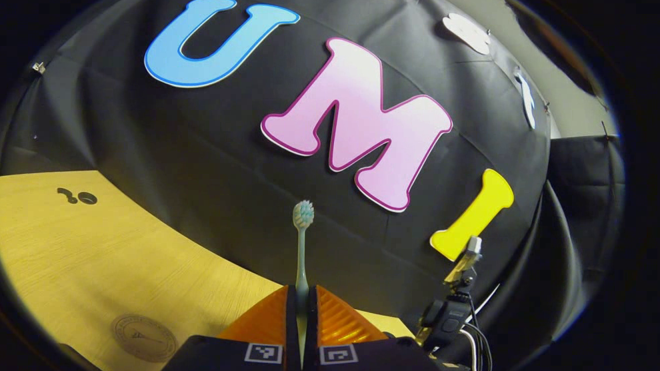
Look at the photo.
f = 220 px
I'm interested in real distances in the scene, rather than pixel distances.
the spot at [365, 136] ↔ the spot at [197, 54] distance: 0.409 metres.
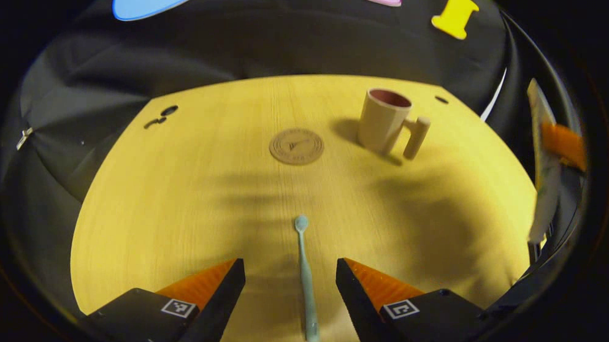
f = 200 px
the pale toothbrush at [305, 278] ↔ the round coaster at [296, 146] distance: 0.236 metres.
